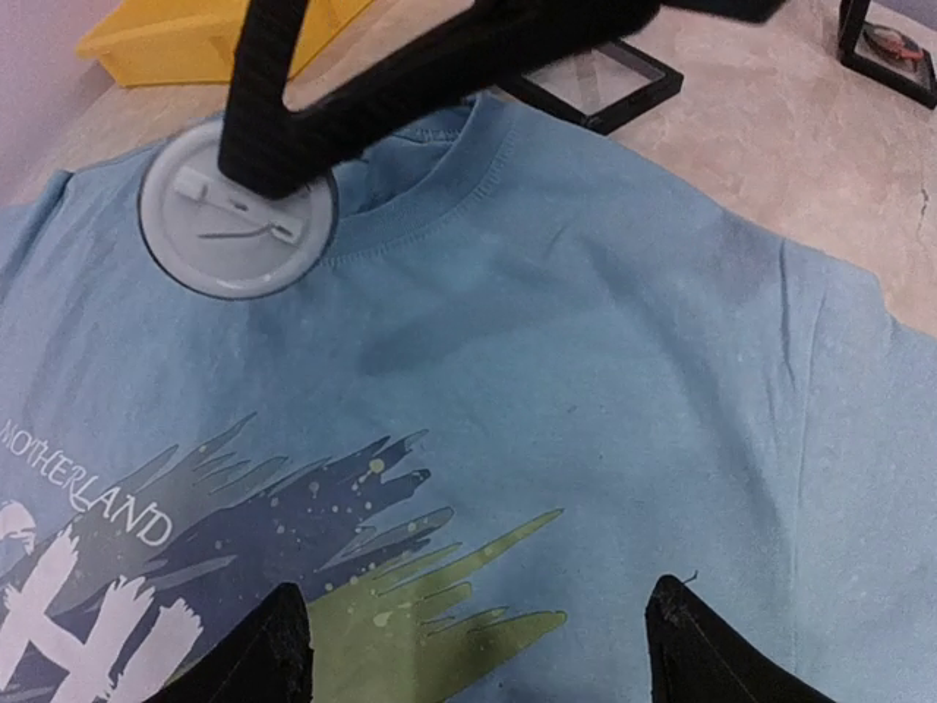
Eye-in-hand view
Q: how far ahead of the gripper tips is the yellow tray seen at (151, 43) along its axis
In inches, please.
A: 10.5 inches.
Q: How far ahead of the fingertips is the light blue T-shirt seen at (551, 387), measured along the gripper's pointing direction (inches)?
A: 3.1 inches.
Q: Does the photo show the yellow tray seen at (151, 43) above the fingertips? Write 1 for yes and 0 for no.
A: 1.
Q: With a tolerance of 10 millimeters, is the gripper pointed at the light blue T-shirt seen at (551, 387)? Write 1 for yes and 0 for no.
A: 0
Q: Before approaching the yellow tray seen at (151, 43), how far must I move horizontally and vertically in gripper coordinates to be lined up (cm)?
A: Left by 21.7 centimeters / up by 16.1 centimeters.
